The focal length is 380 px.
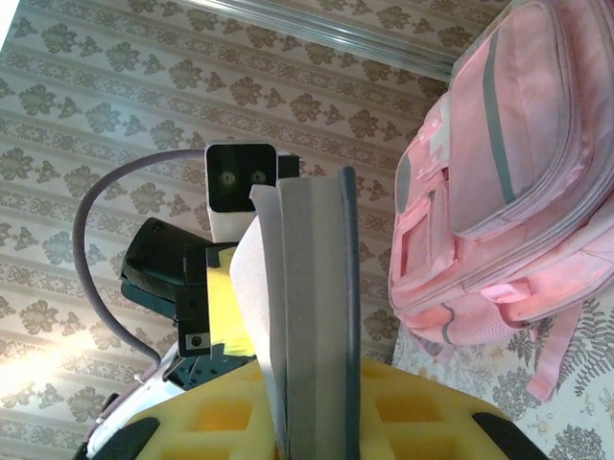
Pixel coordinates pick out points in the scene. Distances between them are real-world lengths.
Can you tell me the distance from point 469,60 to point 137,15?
729mm

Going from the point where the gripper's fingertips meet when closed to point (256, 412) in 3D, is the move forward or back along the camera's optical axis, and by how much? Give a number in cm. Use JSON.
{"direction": "back", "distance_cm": 2.7}

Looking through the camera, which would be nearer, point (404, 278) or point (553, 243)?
point (553, 243)

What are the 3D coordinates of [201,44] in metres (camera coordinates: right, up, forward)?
(-0.237, 0.408, 0.818)

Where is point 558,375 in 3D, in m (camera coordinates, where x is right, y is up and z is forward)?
(0.228, -0.133, 0.338)

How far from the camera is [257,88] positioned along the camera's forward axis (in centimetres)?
82.4

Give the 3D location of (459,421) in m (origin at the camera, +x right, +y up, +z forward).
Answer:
(0.024, -0.031, 0.060)

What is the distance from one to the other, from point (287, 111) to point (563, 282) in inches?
25.78

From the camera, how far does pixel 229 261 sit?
18.0 centimetres

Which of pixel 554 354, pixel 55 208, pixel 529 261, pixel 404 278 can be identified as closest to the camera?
pixel 529 261

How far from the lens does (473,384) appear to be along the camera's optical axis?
46.1 centimetres

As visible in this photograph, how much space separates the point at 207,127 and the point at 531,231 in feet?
2.228

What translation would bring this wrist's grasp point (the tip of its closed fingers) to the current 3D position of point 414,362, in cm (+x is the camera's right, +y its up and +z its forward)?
(17.8, -19.1, 54.3)

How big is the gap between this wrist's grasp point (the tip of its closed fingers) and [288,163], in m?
0.157

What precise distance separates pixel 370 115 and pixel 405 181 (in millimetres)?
335

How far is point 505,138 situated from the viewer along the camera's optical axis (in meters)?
0.332

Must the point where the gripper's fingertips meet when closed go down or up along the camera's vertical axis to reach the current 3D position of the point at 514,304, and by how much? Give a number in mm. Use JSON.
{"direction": "down", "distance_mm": 36}

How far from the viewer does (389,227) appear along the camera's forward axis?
0.827 meters

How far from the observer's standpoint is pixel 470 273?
0.370 meters

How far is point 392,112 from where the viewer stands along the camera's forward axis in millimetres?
852

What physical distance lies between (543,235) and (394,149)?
58.5cm

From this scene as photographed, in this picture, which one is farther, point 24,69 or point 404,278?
point 24,69

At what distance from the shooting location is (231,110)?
81.3 centimetres

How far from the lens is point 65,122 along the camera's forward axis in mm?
772

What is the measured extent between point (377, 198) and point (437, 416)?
2.568 ft

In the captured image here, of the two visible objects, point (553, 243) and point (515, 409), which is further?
point (515, 409)

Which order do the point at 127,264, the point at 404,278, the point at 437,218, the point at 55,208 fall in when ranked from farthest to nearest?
the point at 55,208, the point at 404,278, the point at 437,218, the point at 127,264
